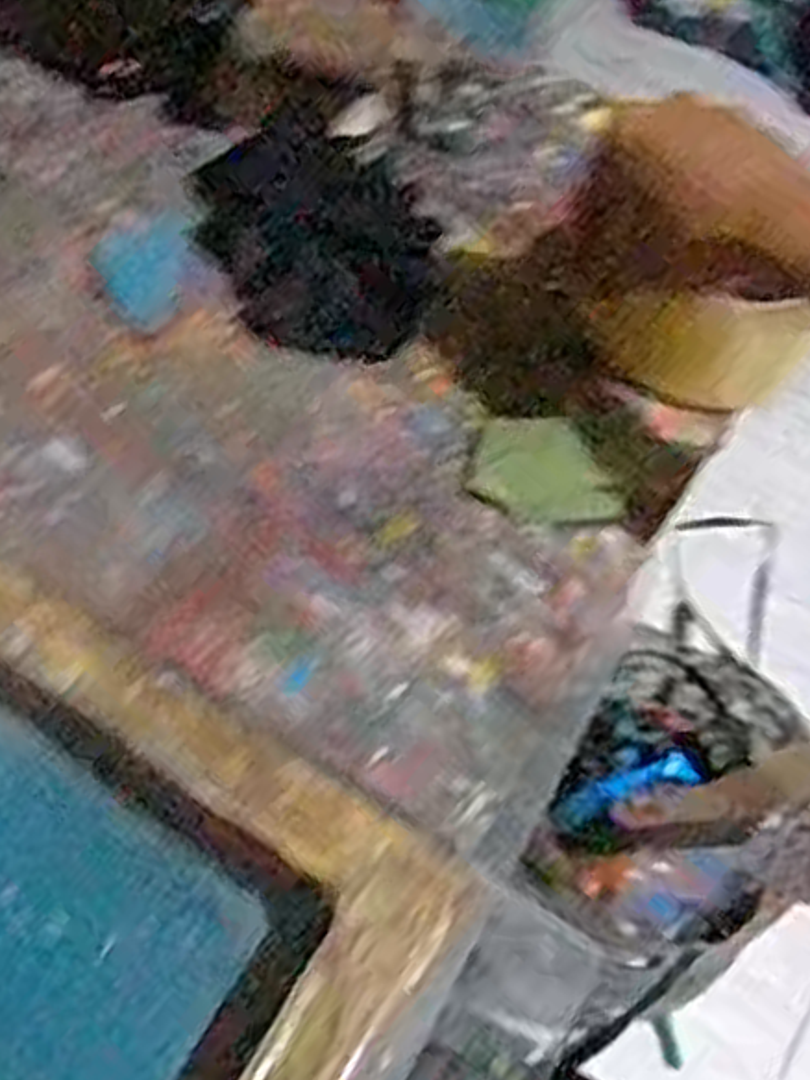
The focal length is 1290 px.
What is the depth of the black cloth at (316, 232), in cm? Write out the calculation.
Edges: (232, 144), (398, 352)
Actual size: about 12.8 cm
Apparent size = sqrt((398 - 232)^2 + (352 - 144)^2) = 266 px
Depth = focal length * actual size / apparent size = 1290 * 12.8 / 266 = 62.1 cm
